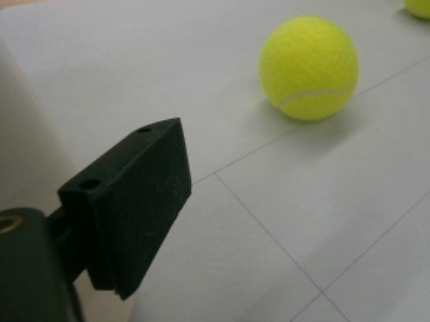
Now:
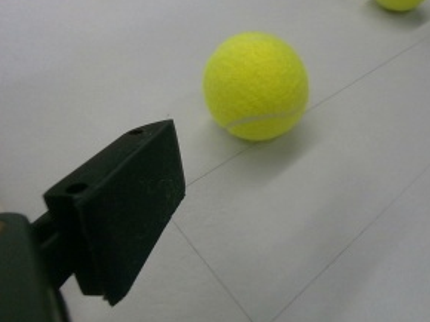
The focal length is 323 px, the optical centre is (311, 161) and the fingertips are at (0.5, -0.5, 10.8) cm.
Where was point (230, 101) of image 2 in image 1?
[290, 75]
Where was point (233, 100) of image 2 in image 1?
[293, 73]
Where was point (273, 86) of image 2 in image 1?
[331, 61]
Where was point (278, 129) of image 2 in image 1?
[329, 109]
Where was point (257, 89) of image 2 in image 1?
[316, 63]
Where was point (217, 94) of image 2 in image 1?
[277, 68]
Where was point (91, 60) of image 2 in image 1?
[146, 49]
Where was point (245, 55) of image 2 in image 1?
[305, 32]
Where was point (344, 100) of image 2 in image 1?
[385, 91]
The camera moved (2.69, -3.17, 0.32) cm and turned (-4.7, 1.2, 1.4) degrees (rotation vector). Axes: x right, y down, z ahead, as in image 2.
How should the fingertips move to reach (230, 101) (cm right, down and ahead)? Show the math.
In image 1: (290, 75)
Lens distortion: small
Without the rotation = (290, 75) rotated by (4.7, -1.2, -1.4) degrees = (280, 46)
Parallax in y = 46 - 101 = -55 px
Pixels from centre = 46 - 161 = -115 px
Depth = (focal length * move down - pixels from centre * move ahead) / parallax = (323 * (-3.17) - (-115) * 0.32) / (-55) = (-1023.91 - (-36.8)) / (-55) = -987.11 / (-55) = 17.9 cm
Right of the camera = (x - centre x) * depth / focal length = (230 - 311) * 17.9 / 323 = -4.5 cm
Down from the camera = (y - centre y) * depth / focal length = (101 - 161) * 17.9 / 323 = -3.3 cm
From the fingertips = (right, down, depth) - fingertips = (-4.5, -3.3, 17.9) - (0.5, -0.5, 10.8) = (-5.0, -2.8, 7.1) cm
Between the fingers? no
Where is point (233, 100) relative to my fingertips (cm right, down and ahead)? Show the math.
In image 1: (293, 73)
Lens distortion: small
Without the rotation = (293, 73) rotated by (4.7, -1.2, -1.4) degrees = (283, 44)
Parallax in y = 44 - 100 = -56 px
Pixels from centre = 44 - 161 = -117 px
Depth = (focal length * move down - pixels from centre * move ahead) / parallax = (323 * (-3.17) - (-117) * 0.32) / (-56) = (-1023.91 - (-37.44)) / (-56) = -986.47 / (-56) = 17.6 cm
Right of the camera = (x - centre x) * depth / focal length = (233 - 311) * 17.6 / 323 = -4.3 cm
Down from the camera = (y - centre y) * depth / focal length = (100 - 161) * 17.6 / 323 = -3.3 cm
From the fingertips = (right, down, depth) - fingertips = (-4.3, -3.3, 17.6) - (0.5, -0.5, 10.8) = (-4.8, -2.8, 6.8) cm
Between the fingers? no
